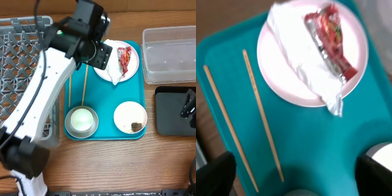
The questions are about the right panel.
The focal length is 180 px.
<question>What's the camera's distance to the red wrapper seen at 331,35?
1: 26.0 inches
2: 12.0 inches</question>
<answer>2</answer>
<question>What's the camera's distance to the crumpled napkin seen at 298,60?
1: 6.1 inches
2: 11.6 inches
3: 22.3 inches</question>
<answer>2</answer>
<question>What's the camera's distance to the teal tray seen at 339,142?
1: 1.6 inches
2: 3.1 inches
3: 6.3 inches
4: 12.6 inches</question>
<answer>4</answer>
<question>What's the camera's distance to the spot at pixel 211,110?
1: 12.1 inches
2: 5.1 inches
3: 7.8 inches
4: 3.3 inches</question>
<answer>1</answer>
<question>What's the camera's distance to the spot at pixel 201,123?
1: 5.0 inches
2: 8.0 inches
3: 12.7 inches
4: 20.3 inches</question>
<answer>3</answer>
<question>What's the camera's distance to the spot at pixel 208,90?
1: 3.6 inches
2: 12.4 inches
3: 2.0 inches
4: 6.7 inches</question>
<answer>2</answer>
